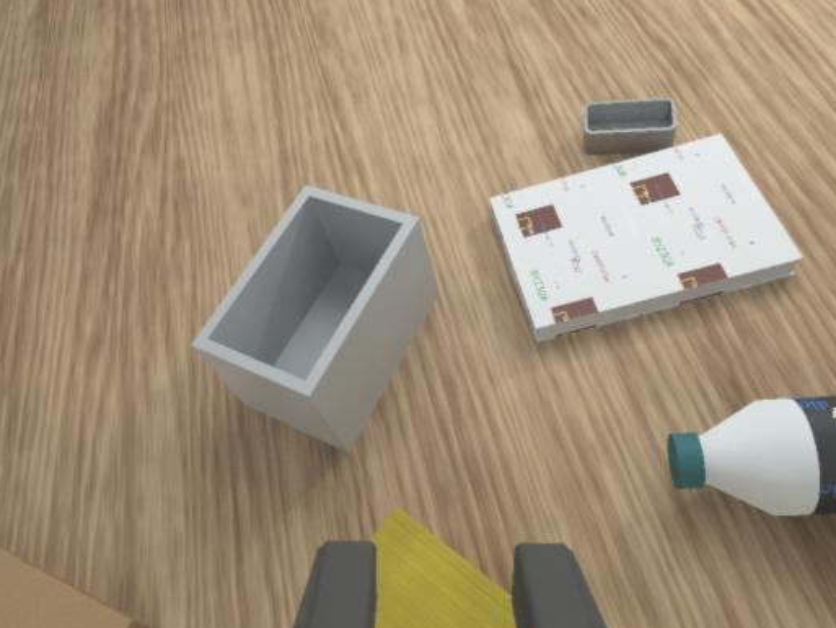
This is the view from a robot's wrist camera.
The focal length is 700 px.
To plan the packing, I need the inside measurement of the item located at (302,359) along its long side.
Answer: around 12 cm
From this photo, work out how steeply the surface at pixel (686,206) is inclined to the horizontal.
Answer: around 0 deg
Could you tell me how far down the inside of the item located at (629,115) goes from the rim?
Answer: around 2 cm
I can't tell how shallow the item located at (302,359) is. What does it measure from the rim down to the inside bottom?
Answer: around 8 cm
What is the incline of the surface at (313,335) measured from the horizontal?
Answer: around 0 deg
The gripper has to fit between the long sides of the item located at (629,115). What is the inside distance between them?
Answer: around 3 cm
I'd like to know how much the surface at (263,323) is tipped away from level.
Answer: around 90 deg
